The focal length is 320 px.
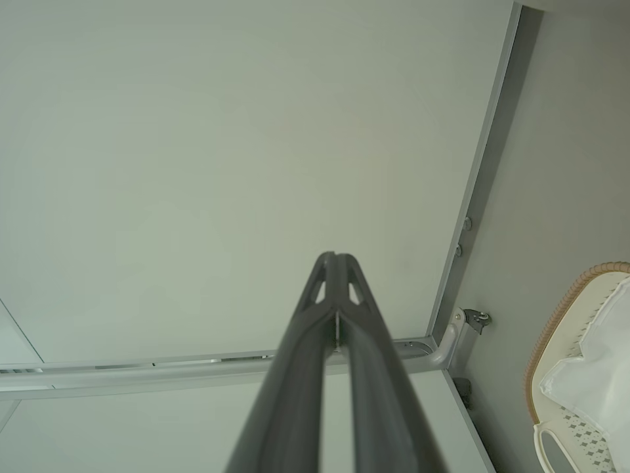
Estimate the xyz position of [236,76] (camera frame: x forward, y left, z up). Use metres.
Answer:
(0.610, 0.148, 0.302)

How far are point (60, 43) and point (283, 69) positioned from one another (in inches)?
15.38

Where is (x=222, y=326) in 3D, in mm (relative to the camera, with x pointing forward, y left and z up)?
(938, 266, -261)

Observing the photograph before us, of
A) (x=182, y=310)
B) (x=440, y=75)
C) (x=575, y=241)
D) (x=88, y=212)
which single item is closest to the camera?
(x=575, y=241)

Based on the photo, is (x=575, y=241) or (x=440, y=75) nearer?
(x=575, y=241)

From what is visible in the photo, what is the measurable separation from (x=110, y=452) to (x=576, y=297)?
939 millimetres

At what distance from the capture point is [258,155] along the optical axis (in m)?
0.690

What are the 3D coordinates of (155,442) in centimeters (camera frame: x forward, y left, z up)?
(73.3, 36.4, -46.9)

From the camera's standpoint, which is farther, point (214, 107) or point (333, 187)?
point (333, 187)

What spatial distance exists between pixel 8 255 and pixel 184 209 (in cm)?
43.9

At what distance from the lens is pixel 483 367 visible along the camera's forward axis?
841 millimetres

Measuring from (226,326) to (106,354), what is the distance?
0.380m

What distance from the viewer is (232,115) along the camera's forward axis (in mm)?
645

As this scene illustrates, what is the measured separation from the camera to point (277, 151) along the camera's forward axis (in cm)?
68.8

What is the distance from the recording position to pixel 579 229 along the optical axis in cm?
53.4

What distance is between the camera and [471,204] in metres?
0.862

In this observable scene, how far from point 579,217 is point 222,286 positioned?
0.790 m

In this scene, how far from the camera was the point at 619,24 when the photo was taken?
0.436 meters

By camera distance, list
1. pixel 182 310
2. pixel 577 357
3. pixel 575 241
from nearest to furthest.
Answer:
pixel 577 357, pixel 575 241, pixel 182 310

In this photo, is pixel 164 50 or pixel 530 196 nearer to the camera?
pixel 164 50

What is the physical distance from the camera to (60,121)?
618 millimetres

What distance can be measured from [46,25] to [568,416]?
1.045m

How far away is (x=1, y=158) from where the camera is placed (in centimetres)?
64.2
